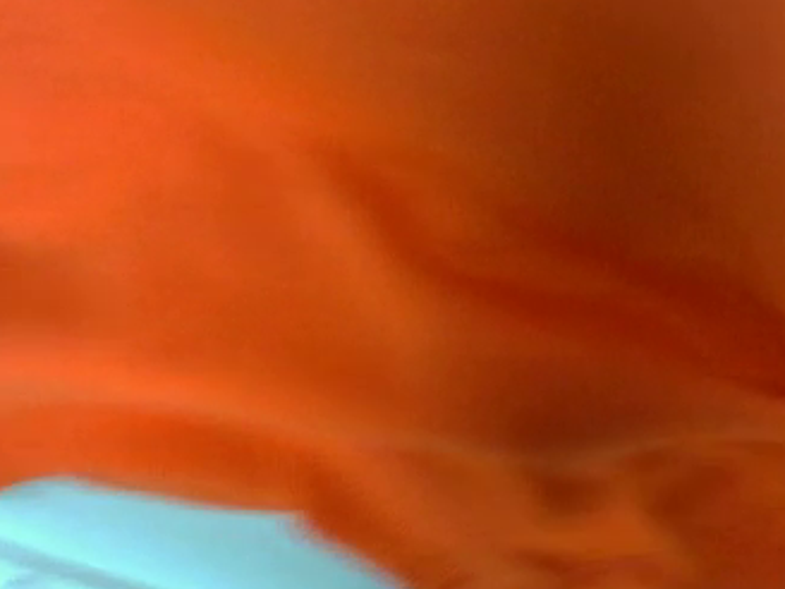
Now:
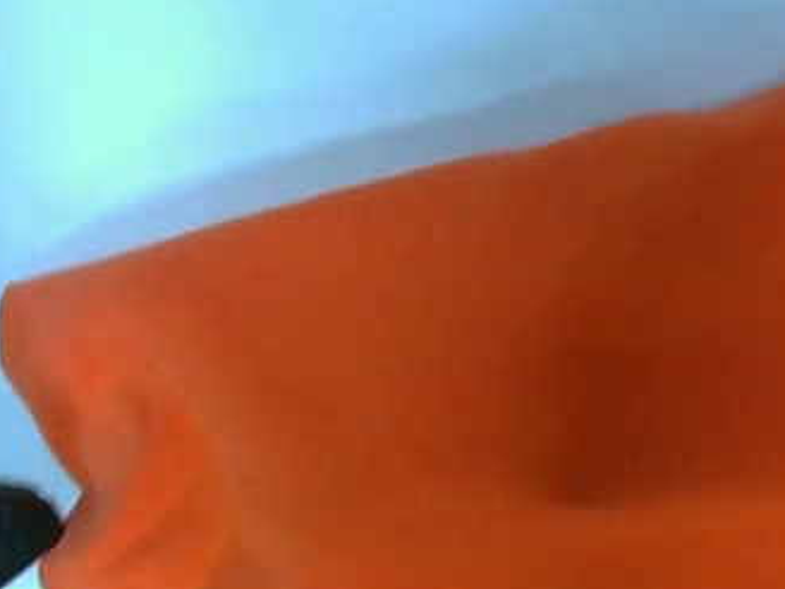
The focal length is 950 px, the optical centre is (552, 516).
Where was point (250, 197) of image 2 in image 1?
out of view
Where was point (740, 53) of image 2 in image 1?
out of view
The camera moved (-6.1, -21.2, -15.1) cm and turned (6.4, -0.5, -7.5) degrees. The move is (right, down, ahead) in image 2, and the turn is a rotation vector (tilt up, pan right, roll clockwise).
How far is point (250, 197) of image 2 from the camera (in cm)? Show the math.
Match in image 1: out of view, so can't triangulate
Depth ~ 21.0 cm
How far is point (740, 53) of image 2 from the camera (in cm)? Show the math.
Match in image 1: out of view, so can't triangulate
Depth ~ 15.8 cm
